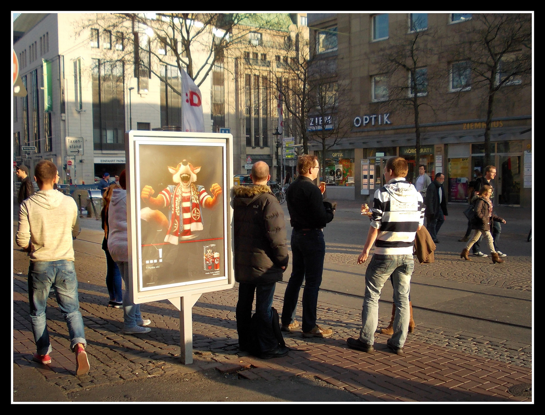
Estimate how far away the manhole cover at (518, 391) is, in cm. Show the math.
Edges: (507, 390), (531, 390)
Real size ~ 18.0 cm
Size in pixels = 531 - 507 = 24 px
Focal length ~ 510 px
Depth = focal length * real size / size in pixels = 510 * 18.0 / 24 = 382.5 cm
